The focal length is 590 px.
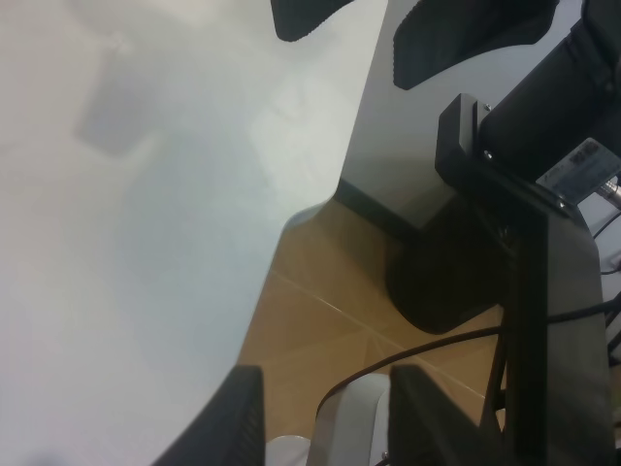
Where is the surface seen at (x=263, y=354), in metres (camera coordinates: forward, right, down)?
(1.329, -0.103, 0.281)

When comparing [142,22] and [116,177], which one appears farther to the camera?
[142,22]

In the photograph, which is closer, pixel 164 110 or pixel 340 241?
pixel 164 110

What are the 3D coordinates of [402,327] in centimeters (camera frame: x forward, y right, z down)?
(163.1, 25.6, 27.0)

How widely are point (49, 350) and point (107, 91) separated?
0.492 feet

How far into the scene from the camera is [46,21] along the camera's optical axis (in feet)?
1.066

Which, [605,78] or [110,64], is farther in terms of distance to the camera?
[605,78]

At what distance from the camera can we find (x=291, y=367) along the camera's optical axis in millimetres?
1350

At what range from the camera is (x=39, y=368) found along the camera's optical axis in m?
0.232

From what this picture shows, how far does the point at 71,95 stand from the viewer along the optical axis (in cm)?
30.8

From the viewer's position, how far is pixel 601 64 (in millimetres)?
397

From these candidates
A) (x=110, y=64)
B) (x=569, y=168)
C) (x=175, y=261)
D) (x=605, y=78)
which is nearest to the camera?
(x=175, y=261)

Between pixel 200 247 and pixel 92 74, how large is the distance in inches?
4.50

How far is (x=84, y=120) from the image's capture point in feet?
0.999

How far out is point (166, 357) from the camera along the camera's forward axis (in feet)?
0.854

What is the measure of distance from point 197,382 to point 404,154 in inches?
56.98

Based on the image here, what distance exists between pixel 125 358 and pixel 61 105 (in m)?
0.136

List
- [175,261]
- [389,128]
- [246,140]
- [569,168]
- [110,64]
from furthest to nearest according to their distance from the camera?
1. [389,128]
2. [569,168]
3. [246,140]
4. [110,64]
5. [175,261]

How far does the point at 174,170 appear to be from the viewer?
319 millimetres

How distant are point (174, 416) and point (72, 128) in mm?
151

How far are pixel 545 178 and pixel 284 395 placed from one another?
38.02 inches

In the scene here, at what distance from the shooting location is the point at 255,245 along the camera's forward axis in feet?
1.053

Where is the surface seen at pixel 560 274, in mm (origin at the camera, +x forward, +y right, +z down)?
(411, 173, 31)
